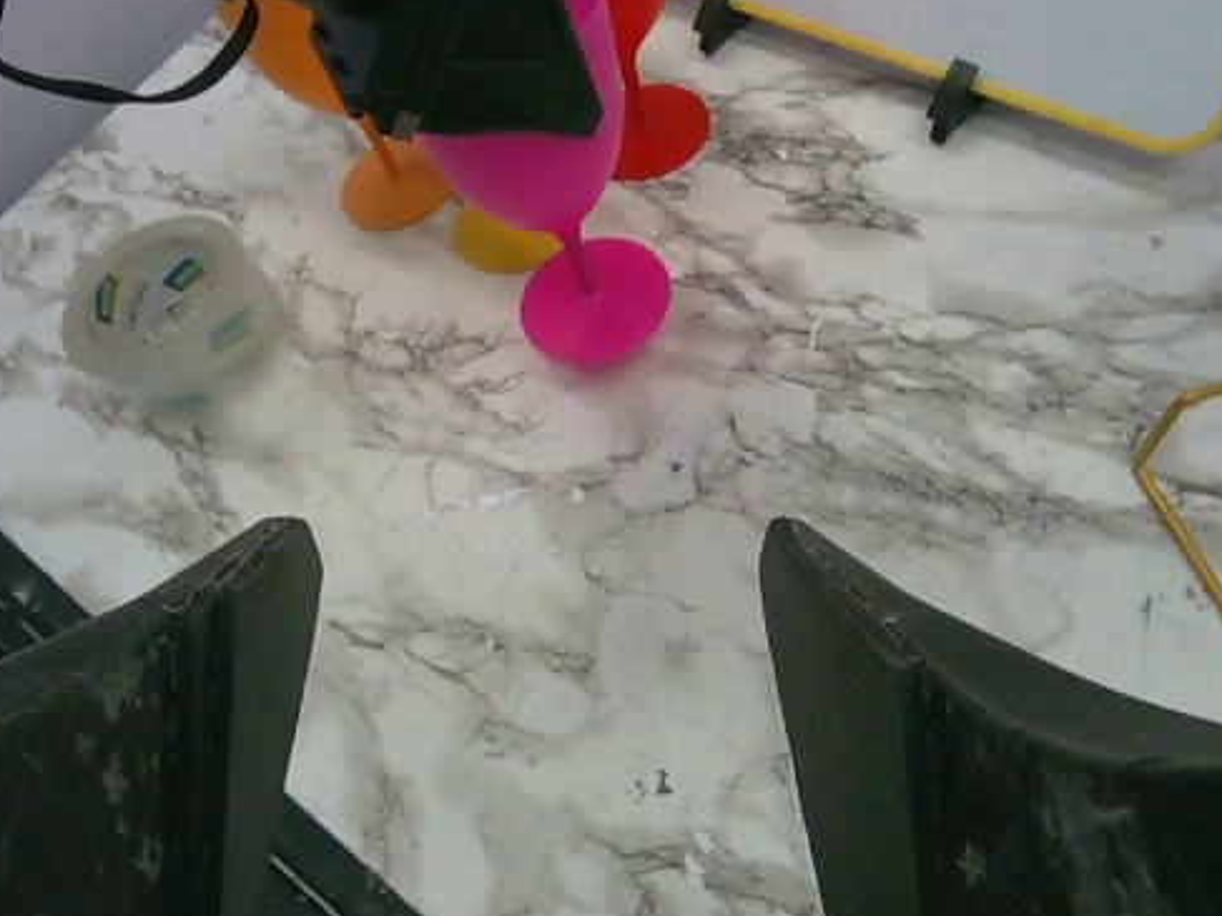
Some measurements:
From this photo, how wide is the tape roll? Give it in millimeters. Answer: 99 millimetres
Tell me the distance between the camera and the marble. Give it in millimeters. Answer: 450 millimetres
